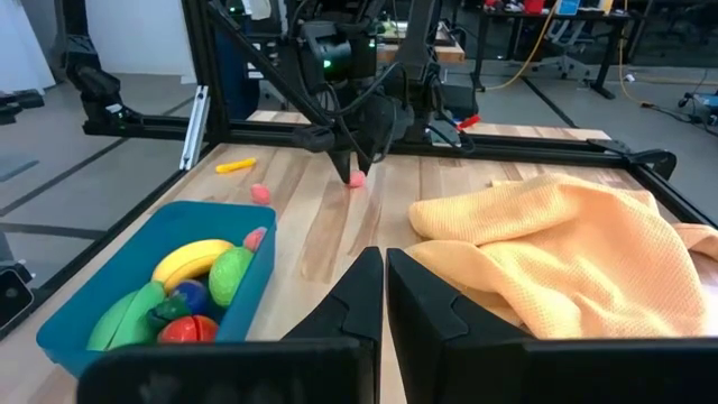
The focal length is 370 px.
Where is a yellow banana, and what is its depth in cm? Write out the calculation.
Location: (187, 263)
Edge pixels: (184, 246), (199, 275)
Size in the image = sqrt((199 - 184)^2 + (275 - 246)^2) = 33 px
Actual size: about 3.3 cm
Depth = focal length * actual size / size in the image = 370 * 3.3 / 33 = 37.0 cm
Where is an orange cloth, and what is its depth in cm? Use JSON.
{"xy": [554, 246], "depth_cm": 40.3}
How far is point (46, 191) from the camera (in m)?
2.196
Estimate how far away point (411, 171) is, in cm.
60.2
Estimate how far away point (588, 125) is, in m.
3.048
